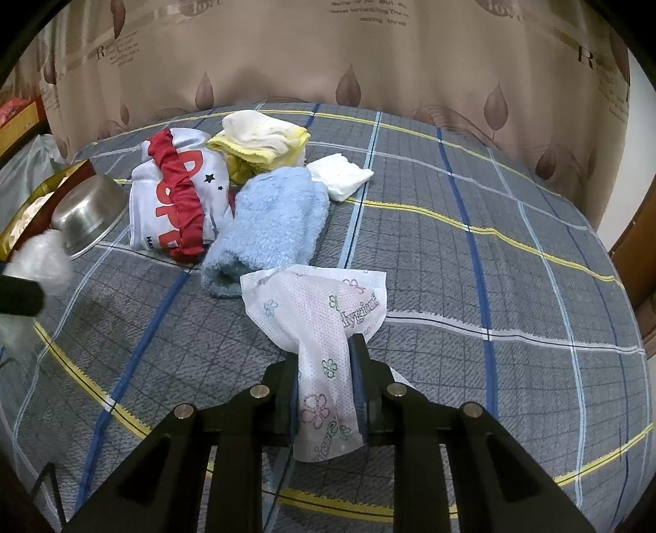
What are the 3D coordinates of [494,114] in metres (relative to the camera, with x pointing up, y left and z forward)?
(0.291, -0.298, 0.304)

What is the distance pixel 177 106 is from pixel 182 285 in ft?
1.64

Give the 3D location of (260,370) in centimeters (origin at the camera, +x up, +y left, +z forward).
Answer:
(-4.7, 3.4, 12.0)

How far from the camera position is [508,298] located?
0.516 ft

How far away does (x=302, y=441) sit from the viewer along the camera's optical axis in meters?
0.09

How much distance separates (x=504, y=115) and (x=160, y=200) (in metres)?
0.52

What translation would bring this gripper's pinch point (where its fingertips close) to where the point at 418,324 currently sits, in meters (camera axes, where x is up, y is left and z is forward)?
(0.009, -0.053, 0.012)

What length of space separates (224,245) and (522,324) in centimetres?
20.6

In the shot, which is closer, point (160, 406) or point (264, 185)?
point (160, 406)

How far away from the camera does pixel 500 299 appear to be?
0.16m

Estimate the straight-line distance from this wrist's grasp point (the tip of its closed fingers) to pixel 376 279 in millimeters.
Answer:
47

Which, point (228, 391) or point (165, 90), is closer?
point (228, 391)

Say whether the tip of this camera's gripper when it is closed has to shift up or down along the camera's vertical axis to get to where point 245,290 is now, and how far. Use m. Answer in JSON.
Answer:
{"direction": "up", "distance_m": 0.030}

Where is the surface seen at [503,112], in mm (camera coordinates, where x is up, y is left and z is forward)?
(295, -315, 294)

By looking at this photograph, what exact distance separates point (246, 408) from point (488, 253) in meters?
0.21

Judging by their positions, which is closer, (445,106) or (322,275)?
(322,275)

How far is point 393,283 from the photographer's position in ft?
0.52

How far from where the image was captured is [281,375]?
8.9 centimetres

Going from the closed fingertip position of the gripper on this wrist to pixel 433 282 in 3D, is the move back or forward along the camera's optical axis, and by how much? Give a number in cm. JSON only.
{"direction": "forward", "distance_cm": 3.3}

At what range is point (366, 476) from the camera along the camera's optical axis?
89 mm

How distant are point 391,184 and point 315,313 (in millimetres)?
183

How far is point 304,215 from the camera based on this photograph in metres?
0.16

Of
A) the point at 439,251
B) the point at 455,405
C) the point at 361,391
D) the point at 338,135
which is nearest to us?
the point at 361,391

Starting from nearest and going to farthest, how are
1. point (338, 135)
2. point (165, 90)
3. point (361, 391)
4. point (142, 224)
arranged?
point (361, 391)
point (142, 224)
point (338, 135)
point (165, 90)

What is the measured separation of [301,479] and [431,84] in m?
0.50

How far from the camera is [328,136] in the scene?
303 millimetres

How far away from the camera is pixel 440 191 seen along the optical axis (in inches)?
9.40
